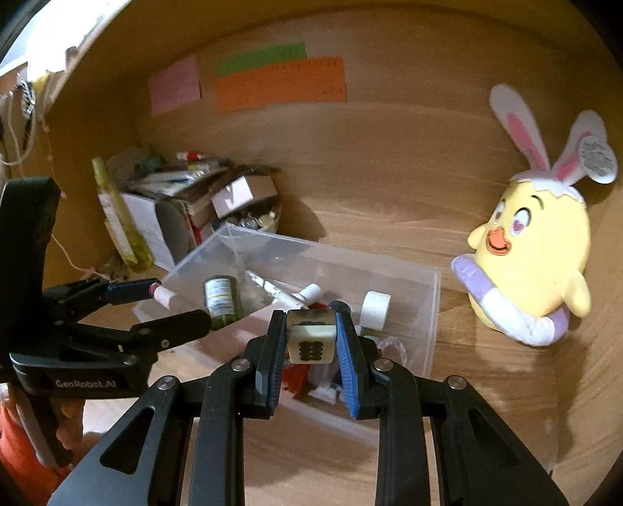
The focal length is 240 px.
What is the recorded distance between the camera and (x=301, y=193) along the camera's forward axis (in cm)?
37.1

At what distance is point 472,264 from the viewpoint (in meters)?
0.212

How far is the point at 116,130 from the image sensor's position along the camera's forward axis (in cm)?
35.1

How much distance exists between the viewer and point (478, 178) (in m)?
0.254

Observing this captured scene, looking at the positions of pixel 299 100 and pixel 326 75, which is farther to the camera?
pixel 299 100

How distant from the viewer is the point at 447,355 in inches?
8.34

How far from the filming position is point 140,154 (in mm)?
391

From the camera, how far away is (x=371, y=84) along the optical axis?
24.1cm

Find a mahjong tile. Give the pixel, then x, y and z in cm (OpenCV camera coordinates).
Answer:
(311, 340), at (0.0, 4.4, 11.7)

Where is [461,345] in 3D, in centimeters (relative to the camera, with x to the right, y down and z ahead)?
(16.5, 10.0, 21.8)

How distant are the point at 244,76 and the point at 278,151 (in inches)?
5.19

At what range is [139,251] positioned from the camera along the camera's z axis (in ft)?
1.165

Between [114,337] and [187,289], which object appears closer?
[114,337]

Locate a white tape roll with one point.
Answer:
[375,309]

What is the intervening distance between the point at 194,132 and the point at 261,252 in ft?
0.883

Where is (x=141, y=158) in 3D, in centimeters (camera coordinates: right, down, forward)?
(-35.4, -20.0, 39.3)

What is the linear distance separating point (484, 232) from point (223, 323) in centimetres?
30.5

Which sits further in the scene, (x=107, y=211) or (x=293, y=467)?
(x=107, y=211)

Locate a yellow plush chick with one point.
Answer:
(539, 249)

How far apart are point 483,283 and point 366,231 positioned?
0.676 ft
